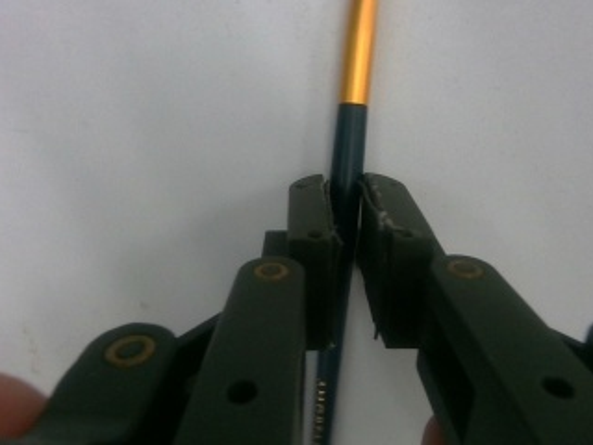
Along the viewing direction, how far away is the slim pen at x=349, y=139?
100 millimeters
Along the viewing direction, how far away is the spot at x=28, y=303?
114 millimeters
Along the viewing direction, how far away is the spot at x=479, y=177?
108 millimeters
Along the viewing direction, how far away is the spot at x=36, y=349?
115 millimeters
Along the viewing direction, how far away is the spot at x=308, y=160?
108 millimeters
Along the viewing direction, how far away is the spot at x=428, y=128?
106 millimeters
